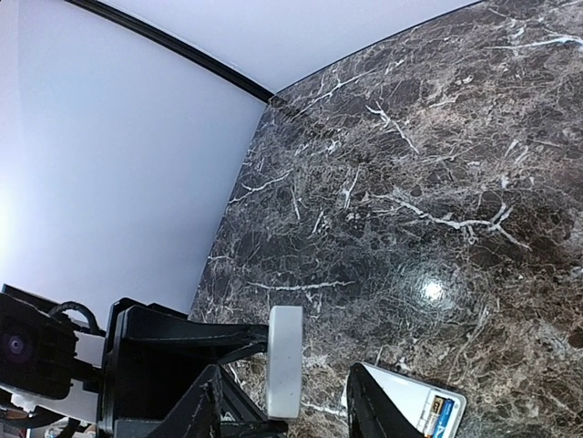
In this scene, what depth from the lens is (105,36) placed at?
692 millimetres

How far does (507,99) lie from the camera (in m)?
0.28

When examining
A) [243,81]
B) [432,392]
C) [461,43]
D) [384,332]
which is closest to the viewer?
[432,392]

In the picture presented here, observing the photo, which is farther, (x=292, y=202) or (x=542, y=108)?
(x=292, y=202)

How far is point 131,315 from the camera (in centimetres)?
14.4

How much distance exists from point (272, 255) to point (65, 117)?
65.8 centimetres

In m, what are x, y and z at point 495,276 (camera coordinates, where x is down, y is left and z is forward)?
(0.053, -0.198, 0.243)

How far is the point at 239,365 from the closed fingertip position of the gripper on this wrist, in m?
0.49

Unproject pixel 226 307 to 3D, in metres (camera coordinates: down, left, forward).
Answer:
(0.188, 0.122, 0.651)

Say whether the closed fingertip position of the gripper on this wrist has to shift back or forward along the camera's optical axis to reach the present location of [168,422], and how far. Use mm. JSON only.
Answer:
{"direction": "back", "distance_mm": 33}

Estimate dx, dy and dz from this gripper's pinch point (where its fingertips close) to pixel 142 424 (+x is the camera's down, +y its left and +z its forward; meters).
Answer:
(0.042, 0.065, 0.019)

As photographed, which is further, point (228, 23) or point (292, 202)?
point (228, 23)

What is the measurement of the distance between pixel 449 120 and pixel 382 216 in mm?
154

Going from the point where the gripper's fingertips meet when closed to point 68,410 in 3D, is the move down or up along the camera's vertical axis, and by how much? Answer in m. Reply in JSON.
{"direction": "down", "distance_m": 0.047}

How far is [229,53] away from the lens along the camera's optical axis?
799 millimetres

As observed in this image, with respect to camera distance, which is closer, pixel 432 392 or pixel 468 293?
pixel 432 392

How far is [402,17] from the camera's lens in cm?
48.2

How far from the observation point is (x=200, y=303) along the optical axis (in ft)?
2.52

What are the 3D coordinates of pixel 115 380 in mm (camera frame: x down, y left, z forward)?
(79, 83, 125)

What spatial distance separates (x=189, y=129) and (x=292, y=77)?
0.33 meters

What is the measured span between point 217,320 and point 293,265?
0.27 meters

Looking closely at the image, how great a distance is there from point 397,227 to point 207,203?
628 millimetres

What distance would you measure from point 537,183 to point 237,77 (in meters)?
0.86

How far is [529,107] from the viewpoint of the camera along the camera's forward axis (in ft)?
0.83

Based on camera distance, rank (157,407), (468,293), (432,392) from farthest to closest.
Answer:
(468,293)
(432,392)
(157,407)

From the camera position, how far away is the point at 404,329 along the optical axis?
30.4cm

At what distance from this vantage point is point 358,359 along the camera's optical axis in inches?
13.20
